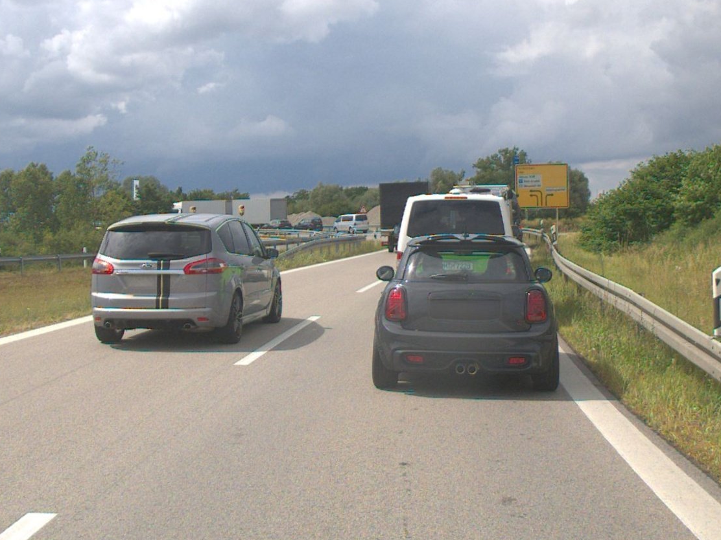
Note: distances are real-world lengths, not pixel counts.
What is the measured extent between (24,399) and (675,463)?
5519 mm

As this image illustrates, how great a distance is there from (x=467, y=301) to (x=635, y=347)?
315cm

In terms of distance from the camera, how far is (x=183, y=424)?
8.06m

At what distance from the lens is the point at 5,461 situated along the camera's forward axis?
6853 mm

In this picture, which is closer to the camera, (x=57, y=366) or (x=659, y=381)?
(x=659, y=381)

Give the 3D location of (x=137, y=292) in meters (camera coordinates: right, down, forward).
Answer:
(-2.60, 0.24, 12.18)

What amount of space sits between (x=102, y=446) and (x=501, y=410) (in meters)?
3.33

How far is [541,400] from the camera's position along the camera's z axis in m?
9.27

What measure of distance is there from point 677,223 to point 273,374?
42465 mm

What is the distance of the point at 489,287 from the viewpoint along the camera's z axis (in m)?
9.43

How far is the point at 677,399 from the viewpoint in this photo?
29.4 feet

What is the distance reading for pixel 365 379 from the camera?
1039cm

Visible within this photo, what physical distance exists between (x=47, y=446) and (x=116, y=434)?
53cm

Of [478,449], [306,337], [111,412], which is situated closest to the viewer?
[478,449]

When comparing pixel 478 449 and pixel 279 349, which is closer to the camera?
pixel 478 449

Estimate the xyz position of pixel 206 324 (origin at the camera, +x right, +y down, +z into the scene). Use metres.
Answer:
(-1.82, 0.61, 12.36)

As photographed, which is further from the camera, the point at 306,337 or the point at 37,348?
the point at 306,337

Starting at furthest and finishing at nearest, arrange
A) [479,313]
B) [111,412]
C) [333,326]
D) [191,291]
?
[333,326]
[191,291]
[479,313]
[111,412]

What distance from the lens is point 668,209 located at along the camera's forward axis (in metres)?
55.7

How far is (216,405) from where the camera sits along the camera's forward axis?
8.90 meters

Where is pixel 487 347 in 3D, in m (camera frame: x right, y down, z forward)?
(1.12, 0.65, 9.32)

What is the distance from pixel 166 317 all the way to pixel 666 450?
6.52 meters

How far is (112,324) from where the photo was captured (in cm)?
1219
